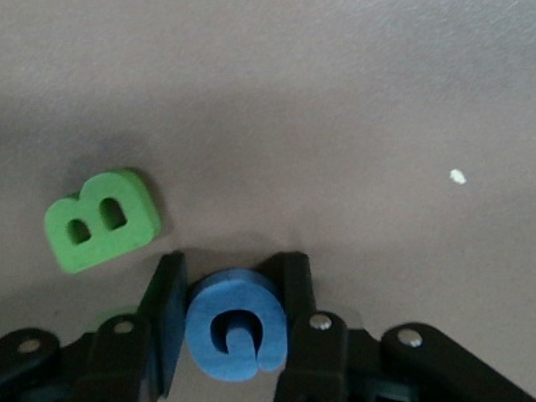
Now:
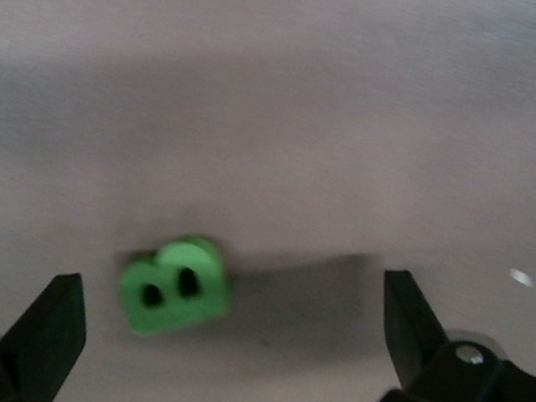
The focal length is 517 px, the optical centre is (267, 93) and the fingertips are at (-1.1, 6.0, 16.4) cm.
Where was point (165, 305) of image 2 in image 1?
[92, 238]
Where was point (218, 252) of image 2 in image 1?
[143, 182]
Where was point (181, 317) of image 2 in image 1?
[109, 248]
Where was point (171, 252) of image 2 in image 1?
[95, 183]
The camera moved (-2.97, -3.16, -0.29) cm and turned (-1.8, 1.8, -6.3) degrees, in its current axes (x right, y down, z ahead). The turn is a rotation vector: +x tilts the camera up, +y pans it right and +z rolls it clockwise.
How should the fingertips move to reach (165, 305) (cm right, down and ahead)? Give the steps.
Match in image 1: (92, 238)
Lens distortion: small
With the camera's turn undone = (92, 238) rotated by (1.8, -1.8, 6.3) degrees = (61, 201)
Parallax in x = 61 - 165 = -104 px
Pixels from centre = 61 - 267 = -206 px
Depth = (focal length × move right - pixels from centre × move ahead) / parallax = (517 × (-2.97) - (-206) × (-0.29)) / (-104) = (-1535.49 - 59.74) / (-104) = -1595.23 / (-104) = 15.3 cm
Right of the camera = (x - centre x) × depth / focal length = (165 - 267) × 15.3 / 517 = -3.0 cm
Down from the camera = (y - centre y) × depth / focal length = (305 - 93) × 15.3 / 517 = 6.3 cm
From the fingertips = (right, down, depth) - fingertips = (-3.0, 6.3, 15.3) - (-1.1, 6.0, 16.4) = (-1.9, 0.3, -1.1) cm
Between the fingers? maybe
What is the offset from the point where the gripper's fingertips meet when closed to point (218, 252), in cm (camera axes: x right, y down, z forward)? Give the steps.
Match in image 1: (143, 182)
Lens distortion: small
With the camera's turn undone = (143, 182) rotated by (1.8, -1.8, 6.3) degrees = (118, 151)
Parallax in y = 151 - 252 = -101 px
Pixels from centre = 151 - 93 = 58 px
Depth = (focal length × move down - pixels from centre × move ahead) / parallax = (517 × (-3.16) - 58 × (-0.29)) / (-101) = (-1633.72 - (-16.82)) / (-101) = -1616.9 / (-101) = 16.0 cm
Right of the camera = (x - centre x) × depth / focal length = (218 - 267) × 16.0 / 517 = -1.5 cm
Down from the camera = (y - centre y) × depth / focal length = (252 - 93) × 16.0 / 517 = 4.9 cm
From the fingertips = (right, down, depth) - fingertips = (-1.5, 4.9, 16.0) - (-1.1, 6.0, 16.4) = (-0.4, -1.1, -0.4) cm
Between the fingers? maybe
